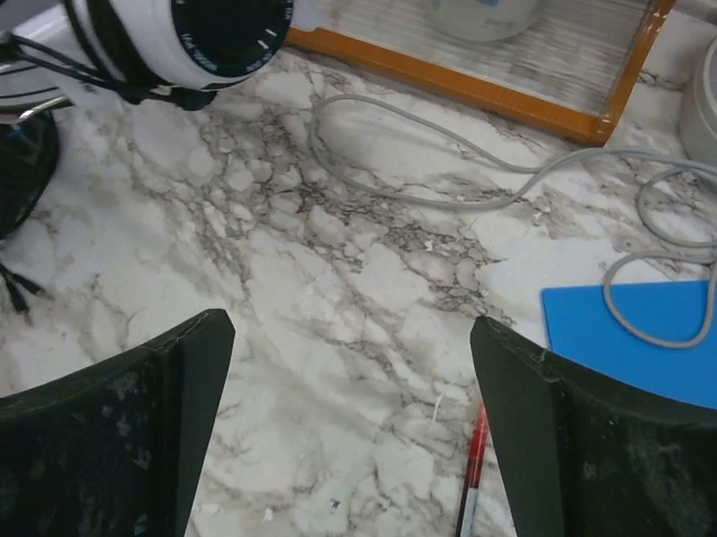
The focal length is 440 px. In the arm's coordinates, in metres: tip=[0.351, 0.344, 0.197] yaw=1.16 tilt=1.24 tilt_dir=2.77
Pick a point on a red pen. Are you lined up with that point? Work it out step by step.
Red pen: pixel (468, 498)
Spot straight below the gripper: (383, 388)
Gap right in the picture ≈ 0.053 m
Gap up in the picture ≈ -0.072 m
Picture right, in the arm's axes = (cos(yaw), sin(yaw)) = (cos(1.16), sin(1.16)) = (0.399, 0.917)
Picture up, in the arm's axes = (-sin(yaw), cos(yaw)) = (-0.917, 0.399)
Move = gap right · picture right + gap up · picture up = 0.053 · (0.399, 0.917) + (-0.072) · (-0.917, 0.399) = (0.087, 0.020) m
Goal = tip + move = (0.351, 0.344) + (0.087, 0.020) = (0.438, 0.364) m
Length of the move = √(0.087² + 0.020²) = 0.089 m
Lined up (within 0.02 m)? 0.089 ≥ 0.02, so no
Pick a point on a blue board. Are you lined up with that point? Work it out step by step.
Blue board: pixel (668, 310)
Spot straight below the gripper: (383, 388)
Gap right in the picture ≈ 0.199 m
Gap up in the picture ≈ 0.045 m
Picture right, in the arm's axes = (cos(yaw), sin(yaw)) = (cos(1.16), sin(1.16)) = (0.399, 0.917)
Picture up, in the arm's axes = (-sin(yaw), cos(yaw)) = (-0.917, 0.399)
Move = gap right · picture right + gap up · picture up = 0.199 · (0.399, 0.917) + 0.045 · (-0.917, 0.399) = (0.038, 0.200) m
Goal = tip + move = (0.351, 0.344) + (0.038, 0.200) = (0.389, 0.544) m
Length of the move = √(0.038² + 0.200²) = 0.204 m
Lined up (within 0.02 m)? 0.204 ≥ 0.02, so no
